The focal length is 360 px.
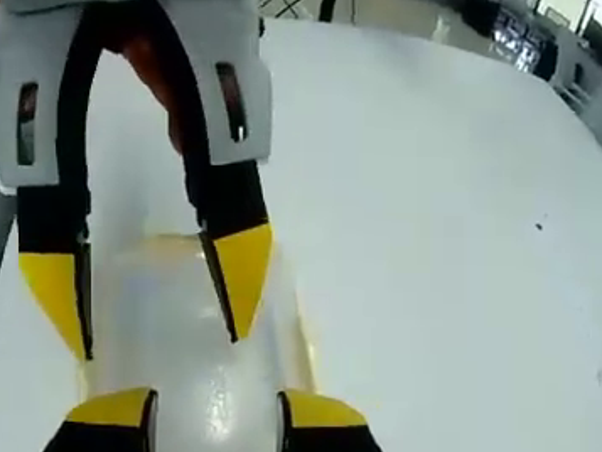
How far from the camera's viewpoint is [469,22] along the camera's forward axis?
3882mm

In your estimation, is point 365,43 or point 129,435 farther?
point 365,43

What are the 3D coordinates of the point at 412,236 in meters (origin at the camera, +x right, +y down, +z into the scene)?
(0.109, 0.011, 0.333)

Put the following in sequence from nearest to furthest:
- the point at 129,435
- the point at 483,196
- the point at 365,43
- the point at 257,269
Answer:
1. the point at 129,435
2. the point at 257,269
3. the point at 483,196
4. the point at 365,43

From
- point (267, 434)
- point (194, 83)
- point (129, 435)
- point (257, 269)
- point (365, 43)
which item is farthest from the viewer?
point (365, 43)

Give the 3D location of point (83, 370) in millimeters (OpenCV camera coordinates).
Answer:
(-143, 103, 196)

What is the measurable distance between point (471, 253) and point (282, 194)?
20.5 centimetres

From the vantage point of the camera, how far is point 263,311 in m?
0.257

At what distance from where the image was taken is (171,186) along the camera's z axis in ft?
0.996

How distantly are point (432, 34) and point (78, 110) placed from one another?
3.716 meters

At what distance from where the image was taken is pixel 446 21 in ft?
11.567

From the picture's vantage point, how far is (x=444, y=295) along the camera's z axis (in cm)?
30.2

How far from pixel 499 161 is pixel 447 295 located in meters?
0.272

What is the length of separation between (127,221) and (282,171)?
154 millimetres

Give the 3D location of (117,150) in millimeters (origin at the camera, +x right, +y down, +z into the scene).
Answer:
(-182, -76, 316)

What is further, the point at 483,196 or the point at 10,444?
the point at 483,196

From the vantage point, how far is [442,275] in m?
0.314

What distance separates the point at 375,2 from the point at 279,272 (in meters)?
3.892

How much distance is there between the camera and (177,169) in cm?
31.6

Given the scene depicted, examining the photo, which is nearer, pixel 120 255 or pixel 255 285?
pixel 255 285

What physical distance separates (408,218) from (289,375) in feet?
0.636

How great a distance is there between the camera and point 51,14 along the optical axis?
0.077 meters

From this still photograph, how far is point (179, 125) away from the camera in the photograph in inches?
4.77
